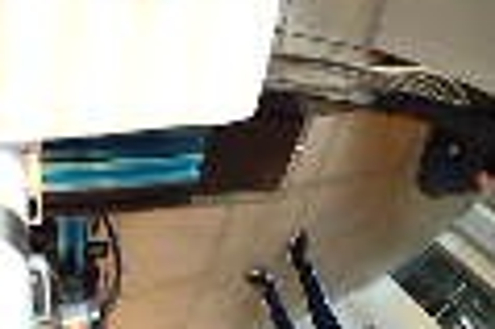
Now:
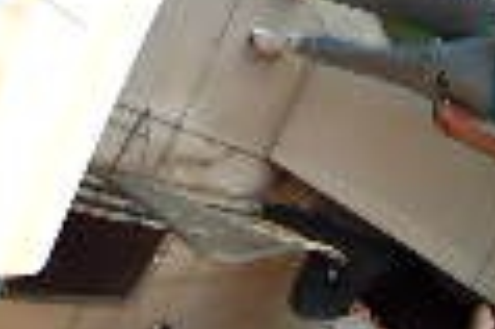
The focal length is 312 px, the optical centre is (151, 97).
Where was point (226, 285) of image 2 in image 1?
[357, 183]
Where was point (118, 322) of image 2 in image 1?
[262, 234]
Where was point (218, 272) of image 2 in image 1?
[348, 171]
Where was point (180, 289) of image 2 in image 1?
[315, 192]
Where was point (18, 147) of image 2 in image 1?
[237, 7]
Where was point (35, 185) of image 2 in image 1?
[250, 35]
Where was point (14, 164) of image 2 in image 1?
[236, 20]
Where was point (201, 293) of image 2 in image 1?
[334, 194]
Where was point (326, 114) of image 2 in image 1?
out of view
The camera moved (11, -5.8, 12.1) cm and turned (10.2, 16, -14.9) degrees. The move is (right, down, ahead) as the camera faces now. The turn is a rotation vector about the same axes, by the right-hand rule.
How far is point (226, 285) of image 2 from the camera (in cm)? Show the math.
Same point in image 1: (357, 183)
Lens distortion: too large to triangulate
Depth by eye: about 200.3 cm
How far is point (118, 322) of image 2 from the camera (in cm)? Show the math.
Same point in image 1: (262, 234)
Lens distortion: too large to triangulate
Depth by eye: about 156.9 cm
